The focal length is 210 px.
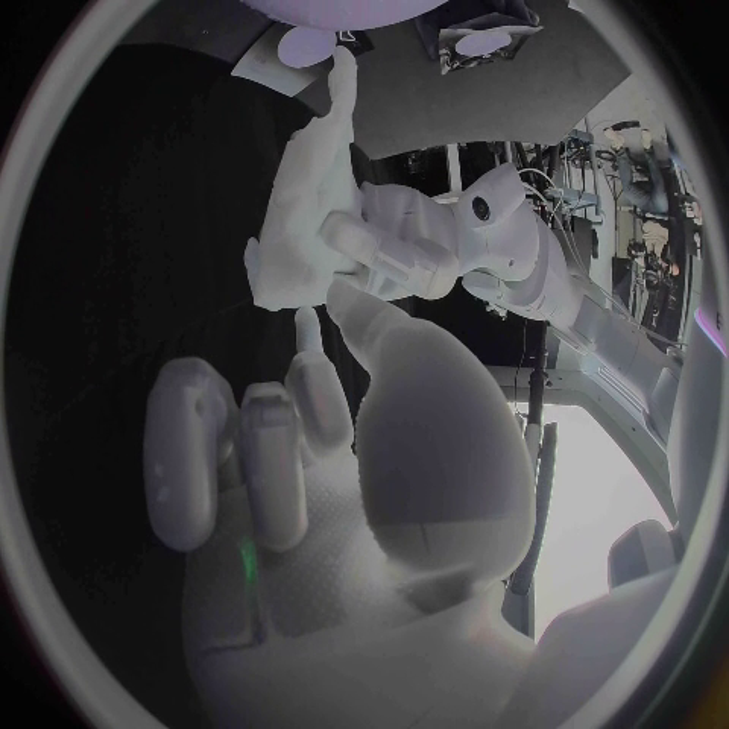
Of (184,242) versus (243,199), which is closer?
(184,242)

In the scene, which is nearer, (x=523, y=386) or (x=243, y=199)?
(x=243, y=199)

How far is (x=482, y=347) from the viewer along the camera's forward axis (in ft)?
8.384

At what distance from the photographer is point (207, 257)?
43.0 cm

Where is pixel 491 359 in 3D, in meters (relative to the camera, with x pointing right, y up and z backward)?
(1.848, 0.047, -2.520)

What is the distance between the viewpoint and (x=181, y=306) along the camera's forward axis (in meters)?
0.383

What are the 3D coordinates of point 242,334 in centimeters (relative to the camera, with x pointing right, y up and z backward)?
(-35.7, 7.0, -56.9)

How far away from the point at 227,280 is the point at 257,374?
0.856ft

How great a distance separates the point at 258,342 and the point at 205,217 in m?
0.351

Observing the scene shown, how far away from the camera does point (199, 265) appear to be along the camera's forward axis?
414mm

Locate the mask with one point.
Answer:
(292, 227)

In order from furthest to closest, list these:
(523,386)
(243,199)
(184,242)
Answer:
1. (523,386)
2. (243,199)
3. (184,242)

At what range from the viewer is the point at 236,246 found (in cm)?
50.4

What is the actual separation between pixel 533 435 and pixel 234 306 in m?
0.895

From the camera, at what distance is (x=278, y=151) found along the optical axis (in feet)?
1.851

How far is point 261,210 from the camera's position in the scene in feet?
1.839

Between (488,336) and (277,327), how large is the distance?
270.6 centimetres

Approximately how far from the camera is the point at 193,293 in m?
0.410
